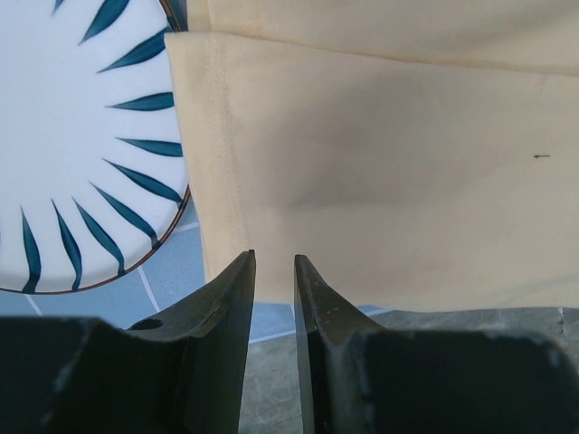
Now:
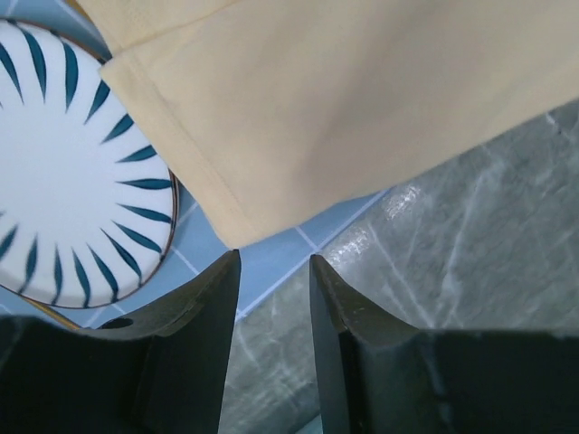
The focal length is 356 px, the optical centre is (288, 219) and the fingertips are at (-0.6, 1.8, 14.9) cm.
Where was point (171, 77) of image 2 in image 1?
[251, 91]
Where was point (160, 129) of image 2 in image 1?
[205, 142]
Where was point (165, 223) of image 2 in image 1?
[145, 235]
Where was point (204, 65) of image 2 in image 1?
[295, 99]
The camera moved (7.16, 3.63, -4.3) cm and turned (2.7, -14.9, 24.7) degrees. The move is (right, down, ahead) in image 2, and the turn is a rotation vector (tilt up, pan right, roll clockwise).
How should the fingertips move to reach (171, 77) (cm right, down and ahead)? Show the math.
Same point in image 1: (251, 91)
Lens distortion: small
With the camera's turn undone = (251, 91) rotated by (-2.7, 14.9, -24.7) degrees = (296, 118)
Shift in x = 296 − 171 = 125 px
Pixels from centre = 296 − 288 = 8 px
Depth = (focal length × move right − pixels from centre × move ahead) ÷ shift = (356 × 7.16 − 8 × (-4.3)) ÷ 125 = (2548.96 − (-34.4)) ÷ 125 = 2583.36 ÷ 125 = 20.7 cm
Right of the camera = (x − centre x) × depth ÷ focal length = (171 − 288) × 20.7 ÷ 356 = -6.8 cm
Down from the camera = (y − centre y) × depth ÷ focal length = (77 − 219) × 20.7 ÷ 356 = -8.3 cm
From the fingertips = (right, down, depth) − fingertips = (-6.8, -8.3, 20.7) − (-0.6, 1.8, 14.9) = (-6.2, -10.1, 5.8) cm
Between the fingers? no
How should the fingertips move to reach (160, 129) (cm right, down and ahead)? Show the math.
Same point in image 1: (205, 142)
Lens distortion: small
With the camera's turn undone = (205, 142) rotated by (-2.7, 14.9, -24.7) degrees = (277, 182)
Shift in x = 277 − 160 = 117 px
Pixels from centre = 277 − 288 = -11 px
Depth = (focal length × move right − pixels from centre × move ahead) ÷ shift = (356 × 7.16 − (-11) × (-4.3)) ÷ 117 = (2548.96 − 47.3) ÷ 117 = 2501.66 ÷ 117 = 21.4 cm
Right of the camera = (x − centre x) × depth ÷ focal length = (160 − 288) × 21.4 ÷ 356 = -7.7 cm
Down from the camera = (y − centre y) × depth ÷ focal length = (129 − 219) × 21.4 ÷ 356 = -5.4 cm
From the fingertips = (right, down, depth) − fingertips = (-7.7, -5.4, 21.4) − (-0.6, 1.8, 14.9) = (-7.1, -7.2, 6.5) cm
Between the fingers? no
